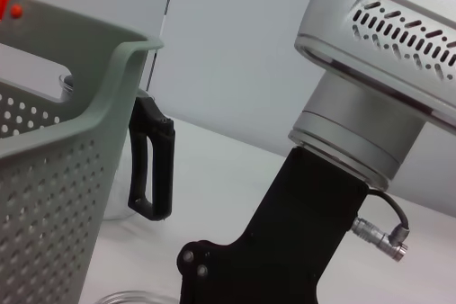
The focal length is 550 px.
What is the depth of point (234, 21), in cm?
89.9
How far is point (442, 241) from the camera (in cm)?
68.3
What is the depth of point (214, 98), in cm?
92.6
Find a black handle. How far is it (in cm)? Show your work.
Location: (147, 123)
Opposite edges: (150, 219), (152, 99)
Size in pixels = √((152 - 150)² + (219 - 99)²) = 120 px
Physical size ≈ 10.8 cm
Depth = focal length · physical size / size in pixels = 550 · 10.8 / 120 = 49.5 cm
